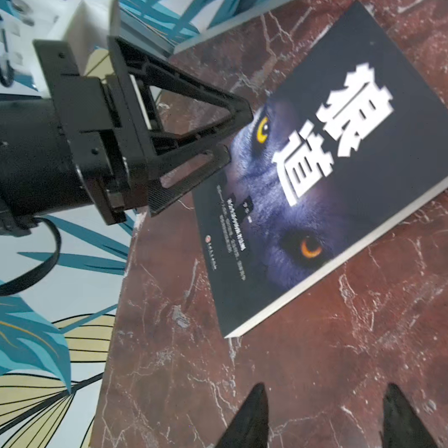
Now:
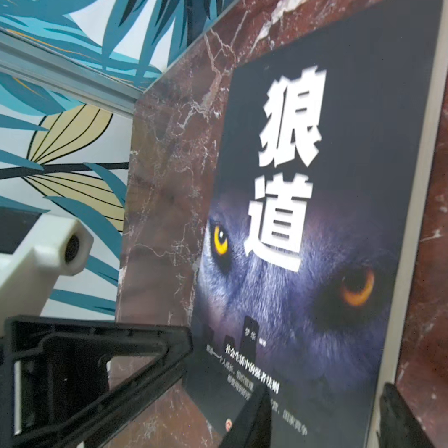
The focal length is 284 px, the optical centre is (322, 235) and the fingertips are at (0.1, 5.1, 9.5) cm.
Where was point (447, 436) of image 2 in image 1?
[439, 364]
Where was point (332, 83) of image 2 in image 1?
[393, 116]
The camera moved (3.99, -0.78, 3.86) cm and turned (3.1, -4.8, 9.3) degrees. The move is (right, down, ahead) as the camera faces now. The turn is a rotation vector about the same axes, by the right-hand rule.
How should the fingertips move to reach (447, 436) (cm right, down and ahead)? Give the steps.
Match in image 1: (439, 364)
Lens distortion: small
With the camera's turn undone = (439, 364) rotated by (-3.1, 4.8, -9.3) degrees = (494, 365)
Parallax in y = 365 - 436 = -71 px
Pixels from centre = 365 - 235 = 130 px
Depth = (focal length * move down - pixels from centre * move ahead) / parallax = (284 * (-0.78) - 130 * 3.86) / (-71) = (-221.52 - 501.8) / (-71) = -723.32 / (-71) = 10.2 cm
Right of the camera ~ 4.5 cm
Down from the camera ~ 6.7 cm
From the fingertips = (right, down, depth) - fingertips = (4.5, 6.7, 10.2) - (0.1, 5.1, 9.5) = (4.4, 1.6, 0.7) cm
Would closing now pinch that exact spot? maybe
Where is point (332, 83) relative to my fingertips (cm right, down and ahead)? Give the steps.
Match in image 1: (393, 116)
Lens distortion: small
With the camera's turn undone = (393, 116) rotated by (-3.1, 4.8, -9.3) degrees = (398, 120)
Parallax in x = 398 - 332 = 66 px
Pixels from centre = 398 - 322 = 76 px
Depth = (focal length * move right - pixels from centre * move ahead) / parallax = (284 * 3.99 - 76 * 3.86) / 66 = (1133.16 - 293.36) / 66 = 839.8 / 66 = 12.7 cm
Right of the camera ~ 0.5 cm
Down from the camera ~ -6.3 cm
From the fingertips = (right, down, depth) - fingertips = (0.5, -6.3, 12.7) - (0.1, 5.1, 9.5) = (0.4, -11.4, 3.2) cm
Would closing now pinch that exact spot? no
